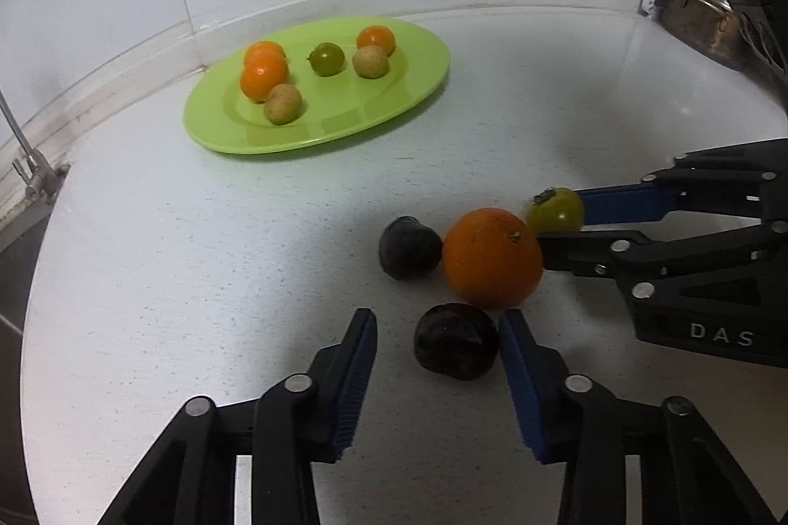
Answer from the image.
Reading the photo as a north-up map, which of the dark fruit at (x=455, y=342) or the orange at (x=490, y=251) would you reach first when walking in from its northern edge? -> the orange
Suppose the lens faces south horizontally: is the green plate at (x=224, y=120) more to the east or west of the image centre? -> east
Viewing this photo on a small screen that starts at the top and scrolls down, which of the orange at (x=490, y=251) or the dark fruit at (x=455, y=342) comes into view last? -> the dark fruit
